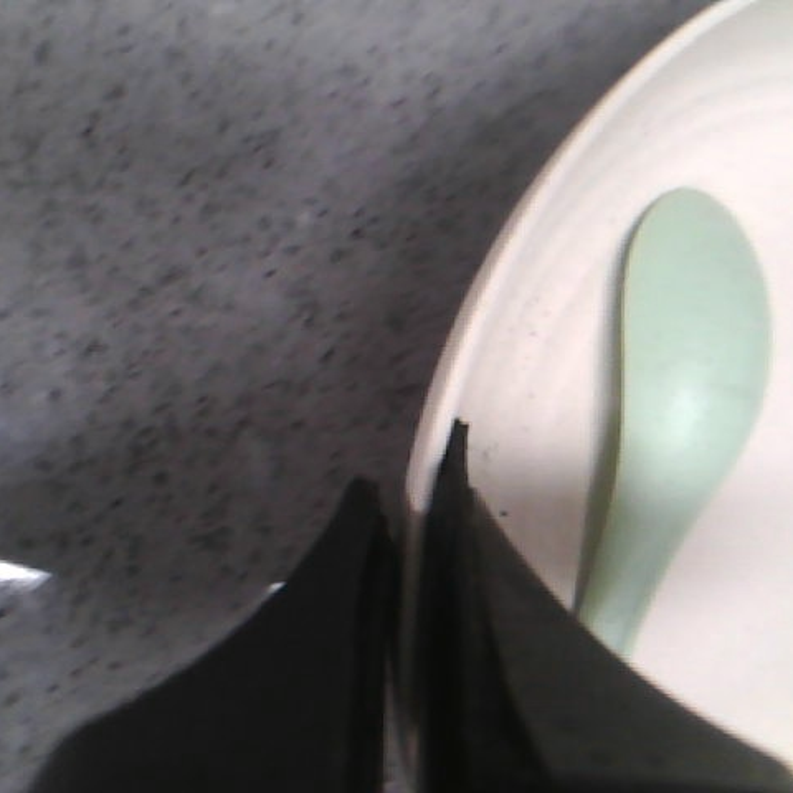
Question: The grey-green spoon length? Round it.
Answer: around 3 inches

